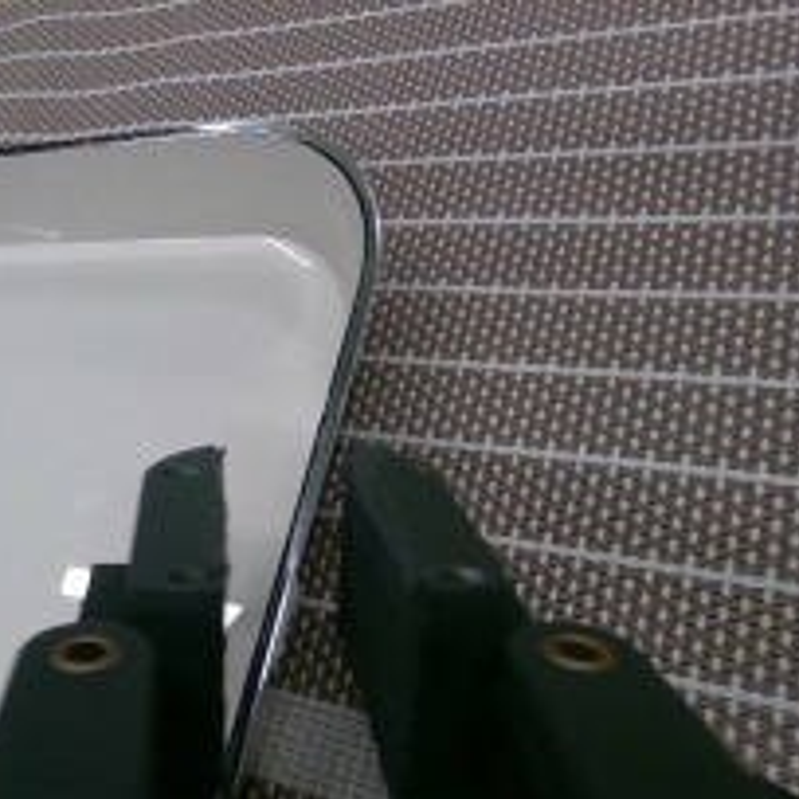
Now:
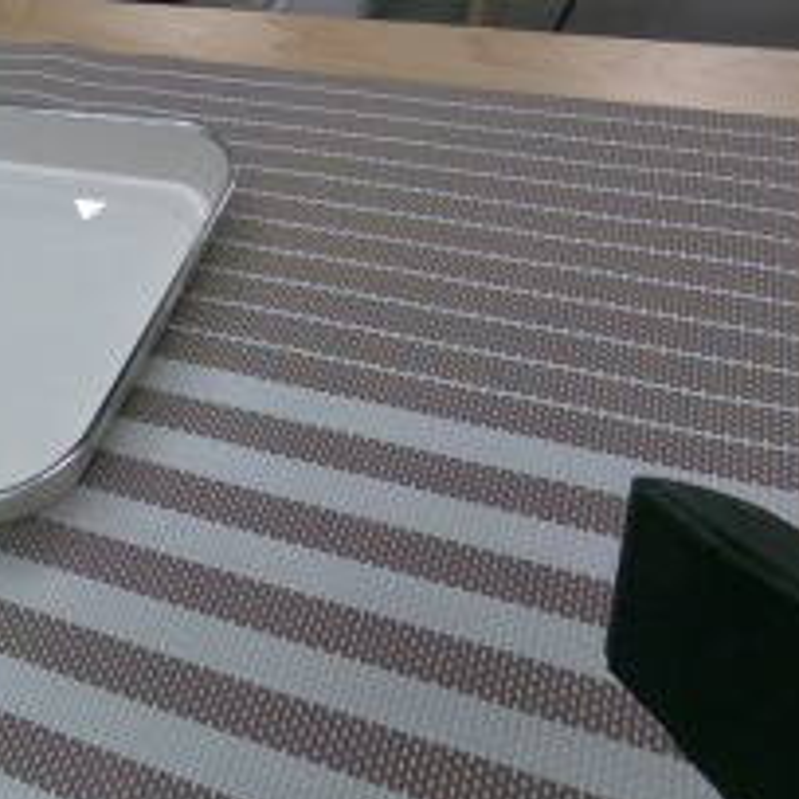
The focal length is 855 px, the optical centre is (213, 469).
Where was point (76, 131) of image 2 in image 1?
[79, 176]
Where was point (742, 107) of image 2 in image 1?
out of view
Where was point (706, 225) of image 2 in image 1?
out of view
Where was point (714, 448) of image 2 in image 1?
out of view
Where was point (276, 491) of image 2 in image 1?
out of view
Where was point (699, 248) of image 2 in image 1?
out of view
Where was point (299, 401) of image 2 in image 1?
out of view
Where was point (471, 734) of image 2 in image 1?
out of view
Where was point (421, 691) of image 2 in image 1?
out of view
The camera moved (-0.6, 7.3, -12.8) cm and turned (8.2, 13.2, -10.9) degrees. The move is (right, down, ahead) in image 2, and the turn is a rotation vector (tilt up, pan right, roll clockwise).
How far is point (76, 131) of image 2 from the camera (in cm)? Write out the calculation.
Same point in image 1: (79, 176)
Lens distortion: small
Corrected for the turn = (79, 176) rotated by (-8.2, -13.2, 10.9) degrees = (-74, 256)
Shift in x = -74 − 76 = -150 px
Pixels from centre = -74 − 213 = -287 px
Depth = (focal length × move right − pixels from centre × move ahead) ÷ shift = (855 × (-0.6) − (-287) × (-12.8)) ÷ (-150) = (-513 − 3673.6) ÷ (-150) = -4186.6 ÷ (-150) = 27.9 cm
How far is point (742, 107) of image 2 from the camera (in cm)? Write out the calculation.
Same point in image 1: out of view, so can't triangulate
Depth by eye ≈ 27.1 cm
